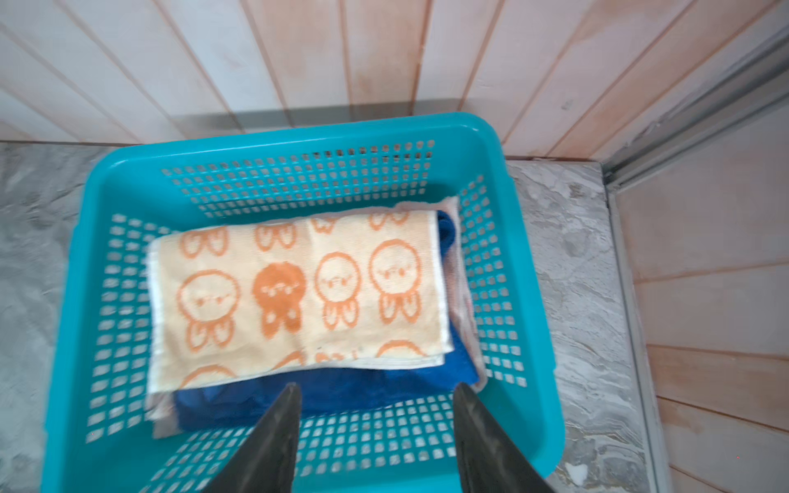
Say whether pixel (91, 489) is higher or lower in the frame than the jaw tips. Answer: Lower.
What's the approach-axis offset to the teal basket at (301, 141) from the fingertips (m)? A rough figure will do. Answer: 0.18m.
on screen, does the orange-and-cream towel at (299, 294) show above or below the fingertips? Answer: Above.
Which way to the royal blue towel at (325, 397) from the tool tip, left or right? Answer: Left.
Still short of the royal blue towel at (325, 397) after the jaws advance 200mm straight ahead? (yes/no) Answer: No.
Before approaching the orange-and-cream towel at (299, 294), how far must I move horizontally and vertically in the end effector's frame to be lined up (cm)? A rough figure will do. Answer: Left 7cm / down 7cm.
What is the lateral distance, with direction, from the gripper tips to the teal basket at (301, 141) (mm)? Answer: Left 61mm.
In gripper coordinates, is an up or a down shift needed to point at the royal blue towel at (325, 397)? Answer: Down.
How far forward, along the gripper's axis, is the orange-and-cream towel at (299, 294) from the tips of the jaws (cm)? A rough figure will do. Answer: 16cm.
